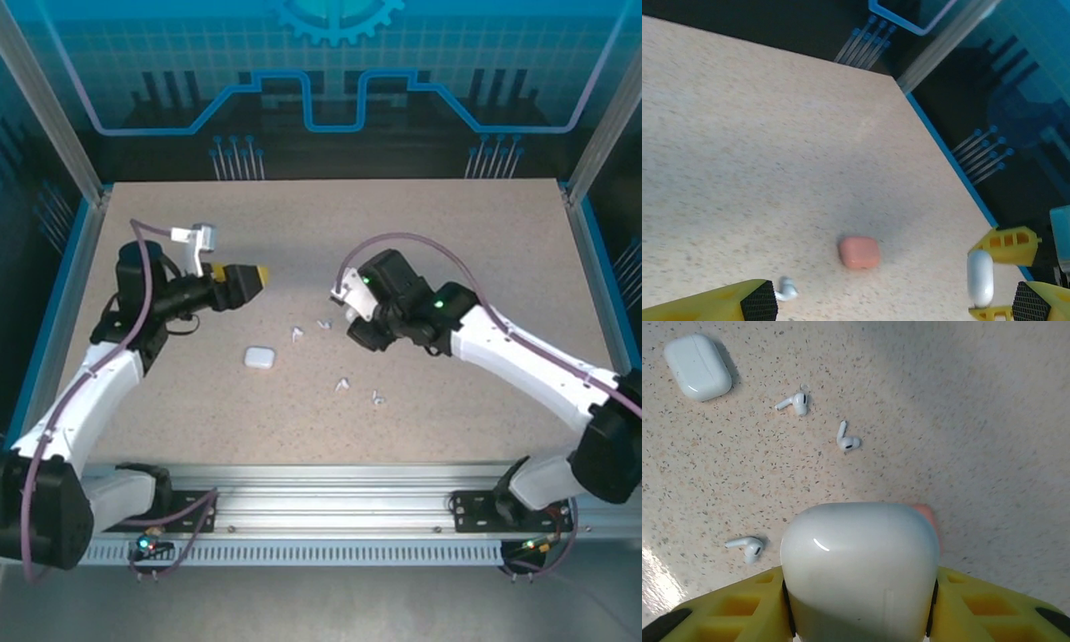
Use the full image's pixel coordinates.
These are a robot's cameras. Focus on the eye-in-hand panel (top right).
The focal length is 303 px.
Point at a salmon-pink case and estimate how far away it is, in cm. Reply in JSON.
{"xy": [858, 251], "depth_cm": 40.4}
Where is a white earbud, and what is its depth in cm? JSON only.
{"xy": [785, 289], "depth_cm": 32.3}
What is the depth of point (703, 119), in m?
0.38
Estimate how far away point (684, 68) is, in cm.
40.2
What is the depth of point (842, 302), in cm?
36.9
